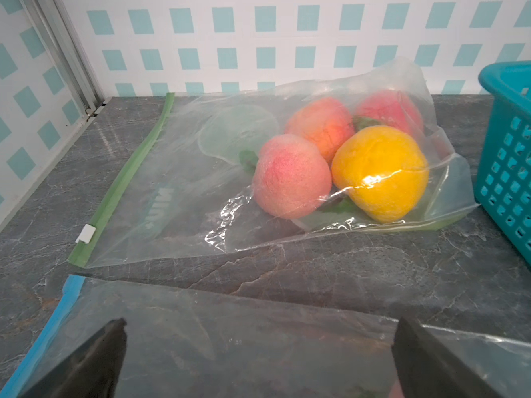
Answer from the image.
### Distance from the end of the fingers to the blue zipper strip at [48, 330], please. Measure in m. Number only.
0.180

### I need to know whether the green zipper strip at [125, 179] is less than 0.12 metres from the hand's fingertips. Return a boolean.
false

